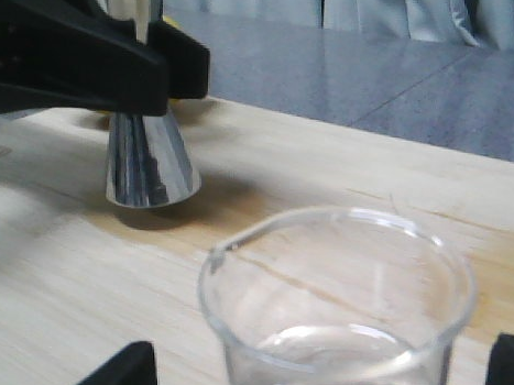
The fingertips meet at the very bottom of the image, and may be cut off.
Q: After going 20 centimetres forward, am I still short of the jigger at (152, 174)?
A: no
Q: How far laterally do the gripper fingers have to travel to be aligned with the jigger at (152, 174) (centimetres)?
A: left 7.0 centimetres
